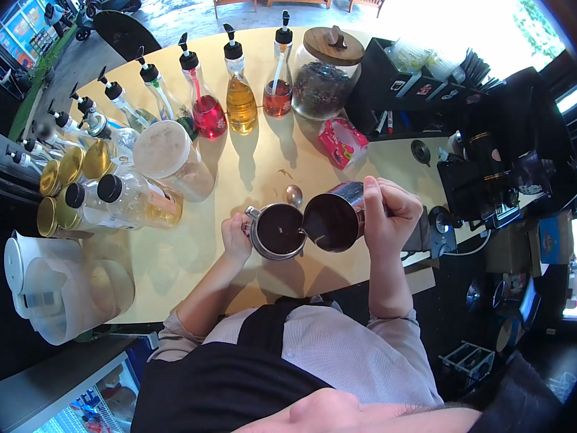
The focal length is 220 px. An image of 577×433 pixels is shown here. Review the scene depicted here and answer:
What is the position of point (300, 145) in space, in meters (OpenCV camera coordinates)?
(0.030, -0.171, 0.517)

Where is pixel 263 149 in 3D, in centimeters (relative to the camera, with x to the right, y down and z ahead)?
(-5.7, -15.9, 50.6)

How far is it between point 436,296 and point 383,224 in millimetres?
1974

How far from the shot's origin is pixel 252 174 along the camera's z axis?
494 mm

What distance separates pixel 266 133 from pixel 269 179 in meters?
0.12

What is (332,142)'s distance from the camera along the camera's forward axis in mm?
501

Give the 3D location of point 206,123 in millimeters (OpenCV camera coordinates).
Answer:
(-180, -211, 442)

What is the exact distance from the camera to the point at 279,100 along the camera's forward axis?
1.501 ft

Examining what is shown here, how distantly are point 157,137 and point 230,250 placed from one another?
228 mm

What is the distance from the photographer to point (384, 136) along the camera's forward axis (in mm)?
520

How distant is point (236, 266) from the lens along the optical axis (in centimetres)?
39.2

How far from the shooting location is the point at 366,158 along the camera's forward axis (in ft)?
1.76

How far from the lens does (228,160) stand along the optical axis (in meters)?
0.49

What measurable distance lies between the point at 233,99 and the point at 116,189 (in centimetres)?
27.9

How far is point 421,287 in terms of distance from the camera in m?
1.21

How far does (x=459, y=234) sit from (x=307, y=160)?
0.53m

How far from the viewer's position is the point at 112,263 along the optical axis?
40.0 cm

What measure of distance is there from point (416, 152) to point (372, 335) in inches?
21.01
